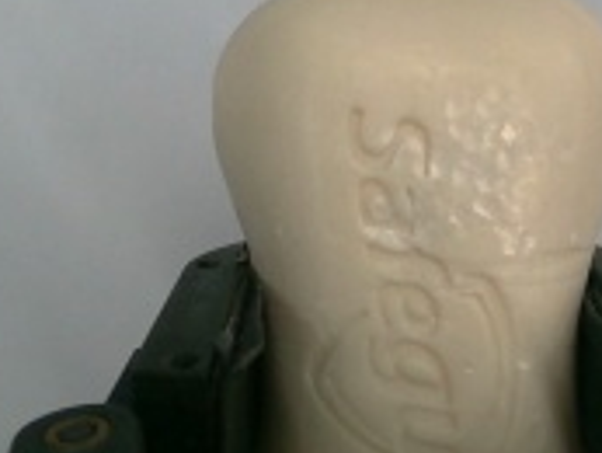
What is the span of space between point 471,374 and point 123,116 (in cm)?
14.4

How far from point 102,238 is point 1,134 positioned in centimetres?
3.7

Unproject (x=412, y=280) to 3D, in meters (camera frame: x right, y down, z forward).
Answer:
(0.011, 0.006, 0.077)

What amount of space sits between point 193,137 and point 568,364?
0.438 feet

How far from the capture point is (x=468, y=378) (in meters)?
0.077

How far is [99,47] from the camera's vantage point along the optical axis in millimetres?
202

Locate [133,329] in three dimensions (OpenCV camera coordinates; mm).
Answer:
(-41, 26, 189)

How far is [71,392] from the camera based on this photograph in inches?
7.37

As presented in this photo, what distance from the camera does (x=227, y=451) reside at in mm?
72

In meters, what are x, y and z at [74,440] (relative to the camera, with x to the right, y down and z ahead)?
(-0.020, 0.019, 0.067)

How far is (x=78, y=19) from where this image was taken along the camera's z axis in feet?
0.666

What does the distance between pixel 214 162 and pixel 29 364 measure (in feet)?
0.221

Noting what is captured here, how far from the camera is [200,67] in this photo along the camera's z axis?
0.201m

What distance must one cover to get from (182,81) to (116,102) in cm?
1.8

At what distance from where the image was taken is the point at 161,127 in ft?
0.650

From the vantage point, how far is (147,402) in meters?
0.071

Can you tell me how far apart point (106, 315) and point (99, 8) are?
80 millimetres

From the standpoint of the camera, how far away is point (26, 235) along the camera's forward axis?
19.4 centimetres
